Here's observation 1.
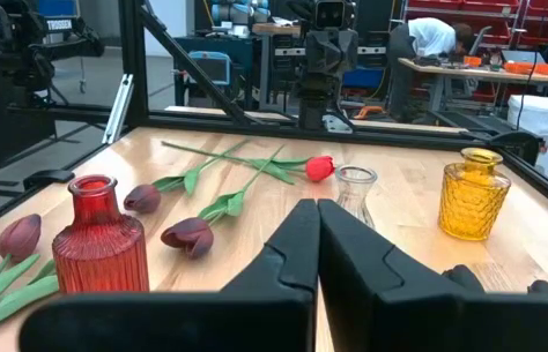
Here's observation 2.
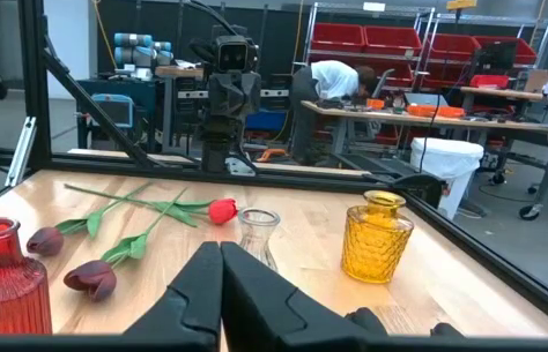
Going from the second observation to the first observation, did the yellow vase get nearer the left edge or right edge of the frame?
right edge
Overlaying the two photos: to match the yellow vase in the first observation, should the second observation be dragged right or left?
right
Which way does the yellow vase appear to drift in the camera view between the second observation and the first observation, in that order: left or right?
right
